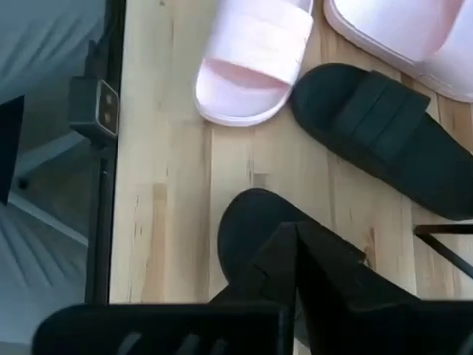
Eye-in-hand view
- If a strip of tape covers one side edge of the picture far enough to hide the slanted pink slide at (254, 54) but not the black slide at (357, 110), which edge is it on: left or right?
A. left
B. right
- A. left
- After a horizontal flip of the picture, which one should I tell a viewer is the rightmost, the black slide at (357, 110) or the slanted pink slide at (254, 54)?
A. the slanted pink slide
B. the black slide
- A. the slanted pink slide
